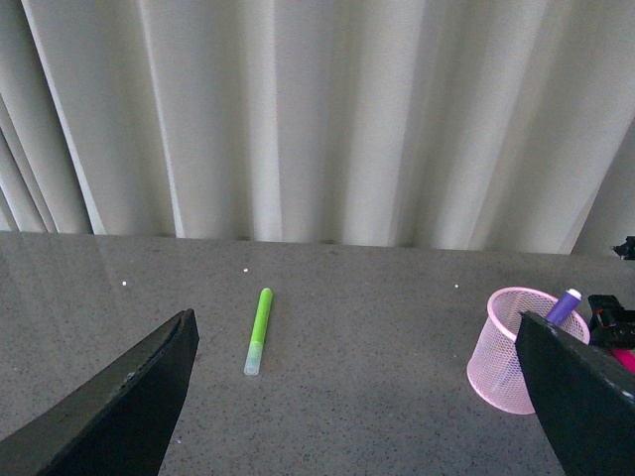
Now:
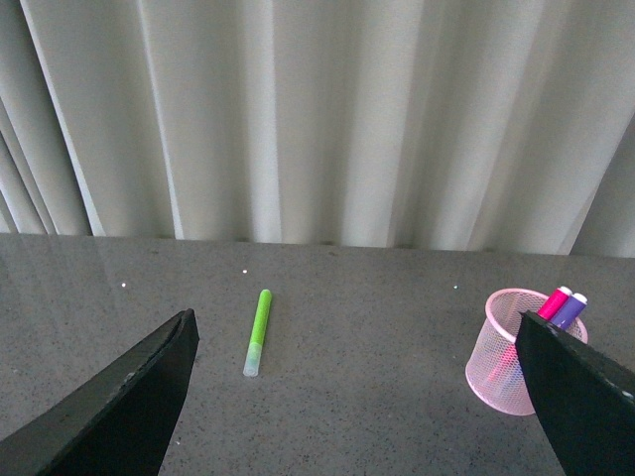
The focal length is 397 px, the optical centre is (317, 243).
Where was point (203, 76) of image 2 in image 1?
[204, 75]
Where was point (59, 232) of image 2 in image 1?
[59, 230]
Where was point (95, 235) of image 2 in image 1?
[96, 233]
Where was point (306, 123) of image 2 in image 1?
[307, 122]
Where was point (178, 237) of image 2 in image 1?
[178, 235]
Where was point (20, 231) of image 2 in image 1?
[21, 229]
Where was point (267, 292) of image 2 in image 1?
[268, 290]
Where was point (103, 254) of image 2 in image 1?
[104, 252]
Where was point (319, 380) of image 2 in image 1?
[320, 379]
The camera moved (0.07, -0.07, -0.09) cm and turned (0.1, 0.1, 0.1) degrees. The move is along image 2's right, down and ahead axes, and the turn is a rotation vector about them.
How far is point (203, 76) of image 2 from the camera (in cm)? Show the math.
Match in image 1: (204, 75)
Lens distortion: small
With the camera's turn undone = (204, 75) rotated by (-0.1, -0.1, -0.1) degrees = (203, 76)
Disparity in x = 203 - 203 = 0 px, too small to triangulate
Estimated depth ~ 53.2 cm
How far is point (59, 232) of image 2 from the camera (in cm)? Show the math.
Match in image 1: (59, 230)
Lens distortion: small
With the camera's turn undone = (59, 230) rotated by (-0.1, -0.1, -0.1) degrees = (58, 231)
Disparity in x = 58 - 59 = -1 px, too small to triangulate
Estimated depth ~ 64.6 cm
